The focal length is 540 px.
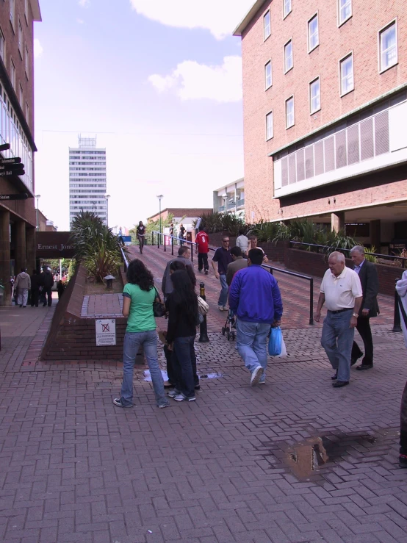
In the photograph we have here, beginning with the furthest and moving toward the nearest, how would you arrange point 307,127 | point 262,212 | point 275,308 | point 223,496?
1. point 262,212
2. point 307,127
3. point 275,308
4. point 223,496

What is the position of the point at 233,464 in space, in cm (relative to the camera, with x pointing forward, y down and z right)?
(464, 165, 26)

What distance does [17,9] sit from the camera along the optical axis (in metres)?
26.8

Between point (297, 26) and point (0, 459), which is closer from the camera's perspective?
point (0, 459)

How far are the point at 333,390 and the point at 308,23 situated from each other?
24915mm

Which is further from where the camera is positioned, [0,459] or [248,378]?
[248,378]

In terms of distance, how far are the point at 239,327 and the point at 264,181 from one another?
26795 millimetres

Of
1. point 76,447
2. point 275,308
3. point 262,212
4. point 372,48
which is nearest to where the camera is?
point 76,447

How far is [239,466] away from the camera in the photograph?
4.57m

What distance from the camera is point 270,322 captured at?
7.08 m

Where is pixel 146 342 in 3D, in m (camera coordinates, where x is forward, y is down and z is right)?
(6.18, 0.81, -0.65)

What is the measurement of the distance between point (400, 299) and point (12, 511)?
3.48 m

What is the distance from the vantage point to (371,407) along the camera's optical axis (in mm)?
6125

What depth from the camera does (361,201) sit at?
22.4 m

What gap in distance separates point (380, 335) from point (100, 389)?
6.05 metres

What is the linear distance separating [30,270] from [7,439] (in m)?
30.7

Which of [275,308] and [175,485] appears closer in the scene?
[175,485]

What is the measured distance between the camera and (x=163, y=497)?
400 cm

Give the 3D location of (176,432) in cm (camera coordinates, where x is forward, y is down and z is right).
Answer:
(541, 161, -27)

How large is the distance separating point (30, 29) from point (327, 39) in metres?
19.0

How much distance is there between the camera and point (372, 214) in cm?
2645

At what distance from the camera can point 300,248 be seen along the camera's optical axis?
2178cm

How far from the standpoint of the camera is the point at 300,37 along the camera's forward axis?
28047 mm
